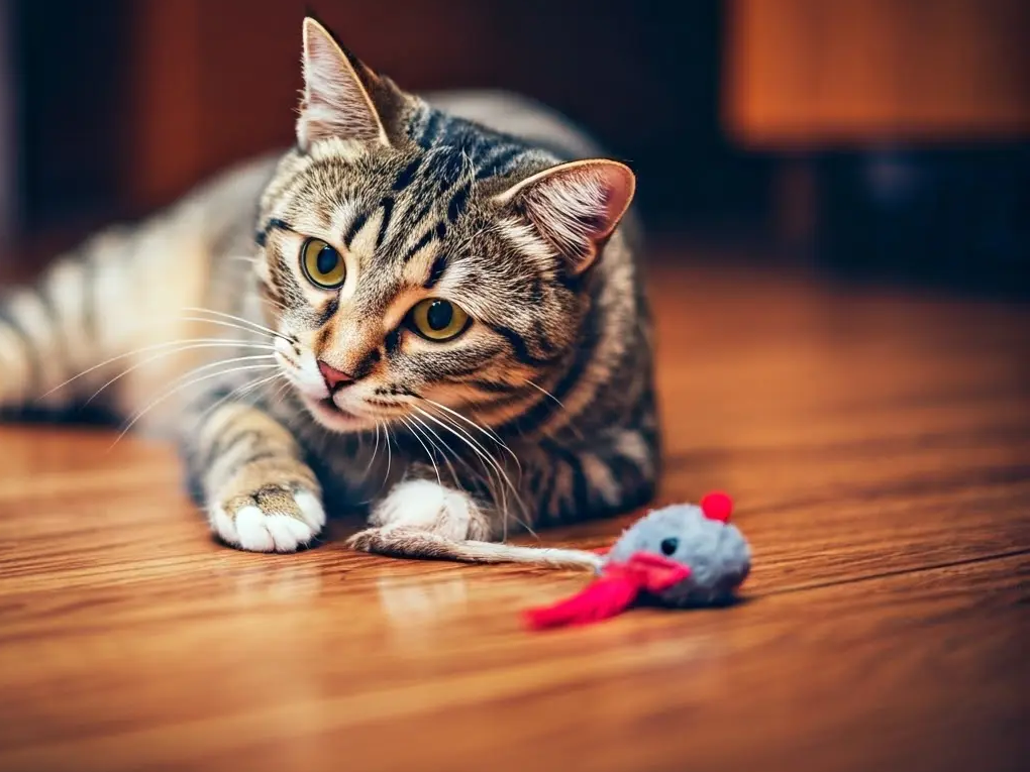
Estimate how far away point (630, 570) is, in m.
0.52
